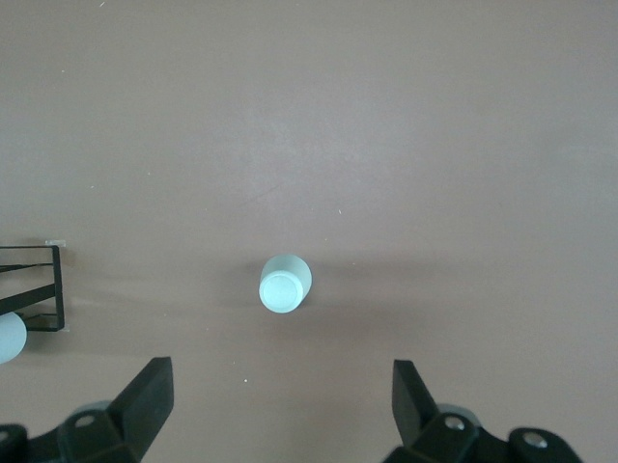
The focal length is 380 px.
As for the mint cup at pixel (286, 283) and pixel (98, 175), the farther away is pixel (98, 175).
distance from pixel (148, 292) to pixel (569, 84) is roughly 27 in
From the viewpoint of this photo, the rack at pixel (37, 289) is 20 in away.
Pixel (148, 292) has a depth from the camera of 22 in.
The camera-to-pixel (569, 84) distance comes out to 21 in.
